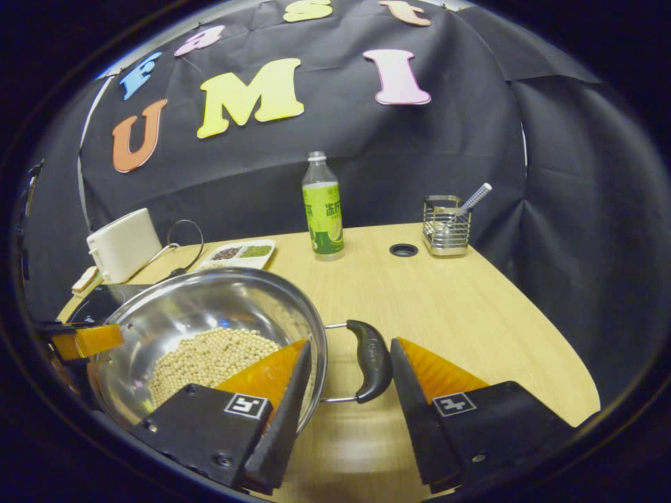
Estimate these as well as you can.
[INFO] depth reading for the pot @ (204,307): 0.237 meters
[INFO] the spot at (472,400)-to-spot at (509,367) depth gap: 0.086 meters
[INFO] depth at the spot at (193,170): 0.577 meters
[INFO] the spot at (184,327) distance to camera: 0.222 meters
